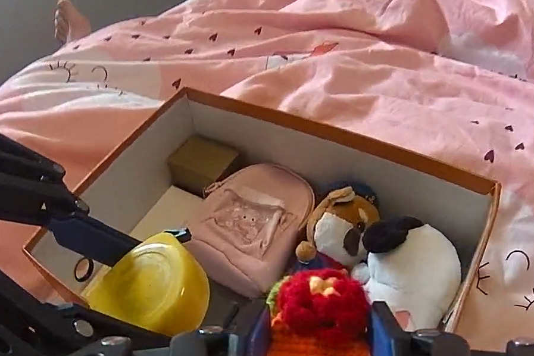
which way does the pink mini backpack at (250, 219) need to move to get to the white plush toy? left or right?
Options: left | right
right
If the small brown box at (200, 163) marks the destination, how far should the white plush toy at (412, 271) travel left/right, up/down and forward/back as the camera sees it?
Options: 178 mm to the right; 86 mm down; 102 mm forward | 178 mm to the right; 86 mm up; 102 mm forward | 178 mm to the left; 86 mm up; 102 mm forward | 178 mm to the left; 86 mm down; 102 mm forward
178 mm to the left; 86 mm up; 102 mm forward
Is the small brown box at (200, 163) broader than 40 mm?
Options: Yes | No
Yes
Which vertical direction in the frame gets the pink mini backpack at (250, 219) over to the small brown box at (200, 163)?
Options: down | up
up
